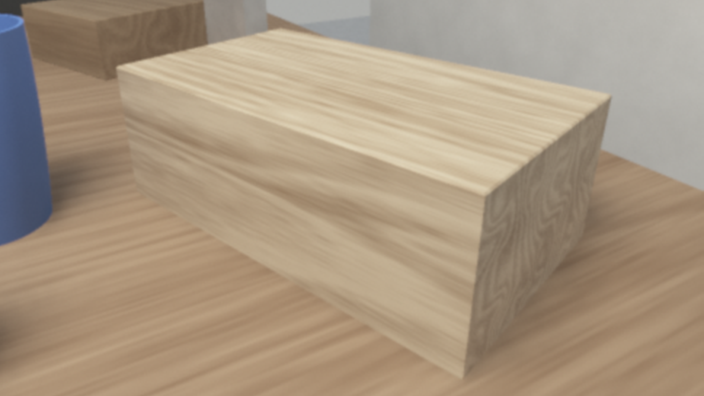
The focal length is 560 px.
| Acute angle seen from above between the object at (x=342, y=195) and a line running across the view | 39 deg |
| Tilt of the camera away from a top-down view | 61 deg |
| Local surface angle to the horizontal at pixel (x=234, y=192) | 90 deg |
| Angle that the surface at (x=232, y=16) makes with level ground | 90 deg |
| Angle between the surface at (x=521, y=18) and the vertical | 0 deg |
